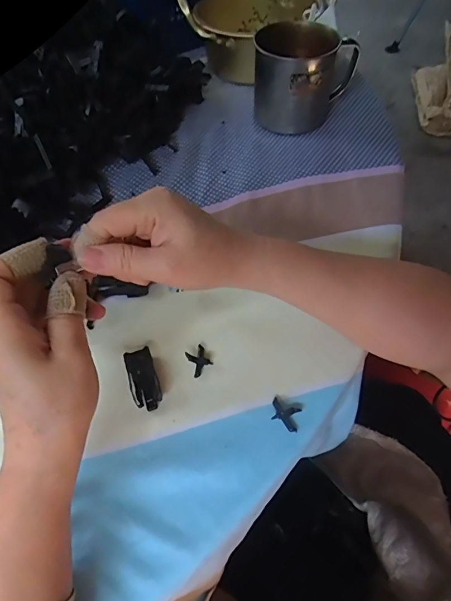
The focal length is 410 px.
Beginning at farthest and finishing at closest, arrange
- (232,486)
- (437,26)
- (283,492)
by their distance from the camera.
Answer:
(437,26)
(283,492)
(232,486)

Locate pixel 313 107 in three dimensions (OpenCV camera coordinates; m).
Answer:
(0.104, -0.227, 0.481)

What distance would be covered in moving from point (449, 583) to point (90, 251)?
17.87 inches

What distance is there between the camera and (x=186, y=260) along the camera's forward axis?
0.804ft

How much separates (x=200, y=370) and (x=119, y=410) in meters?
0.067

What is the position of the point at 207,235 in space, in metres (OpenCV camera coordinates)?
(-0.011, -0.039, 0.248)

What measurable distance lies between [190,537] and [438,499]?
31.4 cm

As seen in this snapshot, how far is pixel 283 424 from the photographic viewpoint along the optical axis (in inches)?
11.46

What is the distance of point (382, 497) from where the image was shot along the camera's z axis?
1.532ft

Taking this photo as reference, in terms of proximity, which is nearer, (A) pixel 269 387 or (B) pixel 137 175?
(A) pixel 269 387

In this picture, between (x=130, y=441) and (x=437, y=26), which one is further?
(x=437, y=26)

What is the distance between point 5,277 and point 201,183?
0.278 m

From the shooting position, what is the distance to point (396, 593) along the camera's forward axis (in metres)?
0.456

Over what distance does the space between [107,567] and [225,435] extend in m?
0.107

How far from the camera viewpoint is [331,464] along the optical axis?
517 mm

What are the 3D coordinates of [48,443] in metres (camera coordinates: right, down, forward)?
(-0.091, 0.073, 0.209)

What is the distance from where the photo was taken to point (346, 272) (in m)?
0.288

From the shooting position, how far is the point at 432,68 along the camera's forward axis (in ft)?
6.524

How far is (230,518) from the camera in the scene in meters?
0.264

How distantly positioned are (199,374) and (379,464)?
0.921 ft

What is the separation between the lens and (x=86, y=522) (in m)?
0.266

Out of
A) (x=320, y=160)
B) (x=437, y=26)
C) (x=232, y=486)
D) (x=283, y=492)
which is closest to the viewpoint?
(x=232, y=486)

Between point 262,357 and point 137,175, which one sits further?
point 137,175
